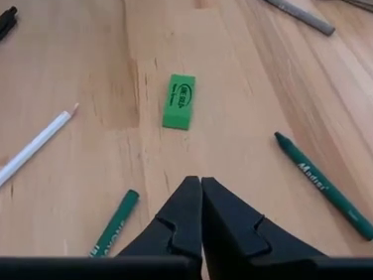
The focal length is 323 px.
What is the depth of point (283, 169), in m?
0.219
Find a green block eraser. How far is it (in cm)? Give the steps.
Pixel: (179, 102)
Edge pixels: (167, 100), (191, 103)
Size in pixels = sqrt((191 - 167)^2 + (103 - 100)^2) = 24 px
Physical size: about 1.9 cm
Depth = focal length * physical size / size in pixels = 323 * 1.9 / 24 = 25.6 cm
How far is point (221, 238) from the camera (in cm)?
7.6
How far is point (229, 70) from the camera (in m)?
0.273
